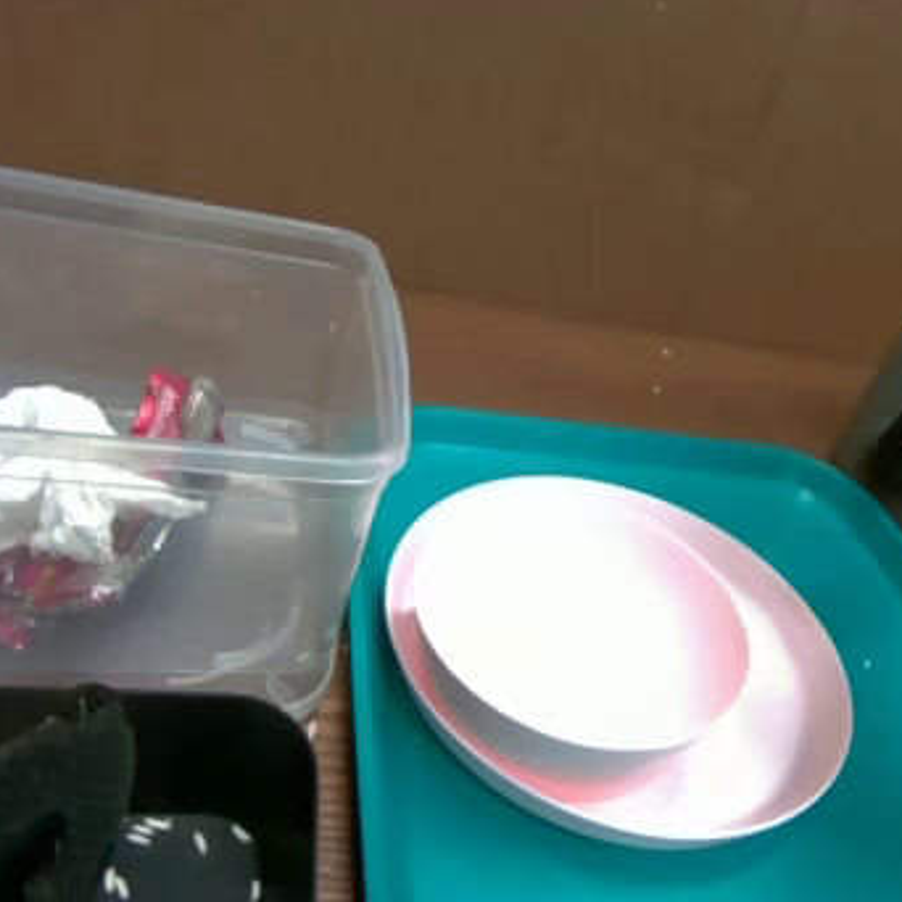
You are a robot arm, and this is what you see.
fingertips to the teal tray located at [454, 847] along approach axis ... 0.106 metres
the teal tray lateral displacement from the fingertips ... 0.026 metres to the left
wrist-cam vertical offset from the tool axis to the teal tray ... 0.156 metres down
